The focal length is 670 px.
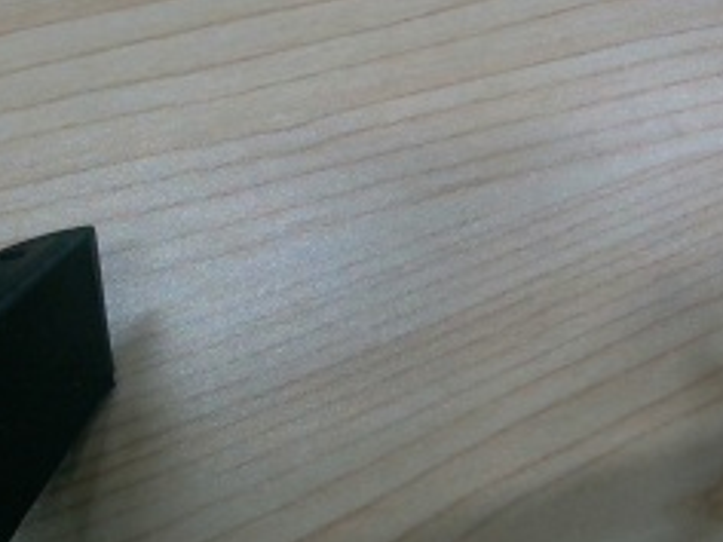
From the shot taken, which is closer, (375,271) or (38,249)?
(38,249)

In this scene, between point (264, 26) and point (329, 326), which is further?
point (264, 26)

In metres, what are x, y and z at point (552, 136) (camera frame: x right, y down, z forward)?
(0.033, -0.023, 0.112)

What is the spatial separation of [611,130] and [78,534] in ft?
0.336

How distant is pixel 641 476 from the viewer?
0.092 m

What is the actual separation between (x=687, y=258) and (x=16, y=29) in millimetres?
125

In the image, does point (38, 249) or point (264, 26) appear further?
point (264, 26)

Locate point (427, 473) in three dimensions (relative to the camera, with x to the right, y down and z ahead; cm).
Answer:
(0.9, 2.8, 9.2)

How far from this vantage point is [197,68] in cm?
11.7

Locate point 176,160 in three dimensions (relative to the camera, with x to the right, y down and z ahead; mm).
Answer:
(-31, -19, 111)

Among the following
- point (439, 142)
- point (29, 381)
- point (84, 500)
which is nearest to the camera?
point (29, 381)

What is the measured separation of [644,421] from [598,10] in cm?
7.6

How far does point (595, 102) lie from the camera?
0.114 meters

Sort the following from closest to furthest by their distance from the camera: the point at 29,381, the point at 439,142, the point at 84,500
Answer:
the point at 29,381 < the point at 84,500 < the point at 439,142

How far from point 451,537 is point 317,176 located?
0.190 feet

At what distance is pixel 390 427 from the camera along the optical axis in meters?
0.095

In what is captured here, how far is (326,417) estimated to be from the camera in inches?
3.75

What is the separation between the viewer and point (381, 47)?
0.119 m

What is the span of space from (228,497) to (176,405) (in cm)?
1.5

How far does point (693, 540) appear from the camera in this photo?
0.293ft

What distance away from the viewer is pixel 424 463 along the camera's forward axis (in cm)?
9.3

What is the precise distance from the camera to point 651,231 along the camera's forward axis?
0.346ft

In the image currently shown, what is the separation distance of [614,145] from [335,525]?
0.075 meters
